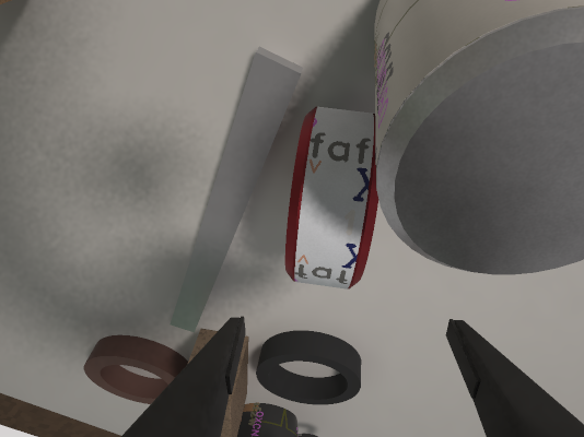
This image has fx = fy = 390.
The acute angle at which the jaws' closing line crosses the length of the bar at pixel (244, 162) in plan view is 66 degrees.
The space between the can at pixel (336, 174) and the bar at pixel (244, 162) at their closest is 0.5 in.
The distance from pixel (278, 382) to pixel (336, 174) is 11.7 in.
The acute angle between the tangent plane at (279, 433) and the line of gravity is 7 degrees.
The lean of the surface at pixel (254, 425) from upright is 8 degrees.
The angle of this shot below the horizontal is 48 degrees.
